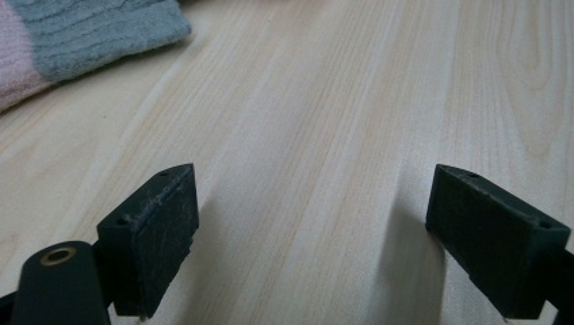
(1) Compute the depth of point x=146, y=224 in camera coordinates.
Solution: 6.4 centimeters
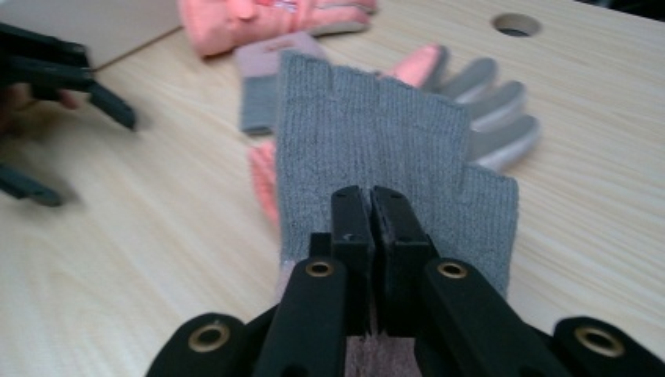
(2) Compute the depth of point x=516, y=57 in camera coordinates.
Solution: 31.6 centimeters
